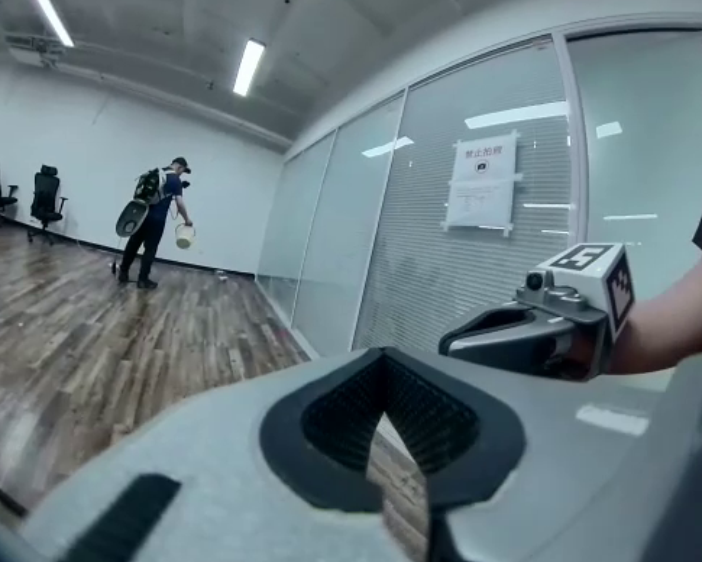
| notice (x, y) | <482, 184> |
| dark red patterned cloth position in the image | not in frame |
| estimated 3D distance, the surface at <172, 264> to the surface at <377, 70> | 4.36 m |
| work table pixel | no work table visible |
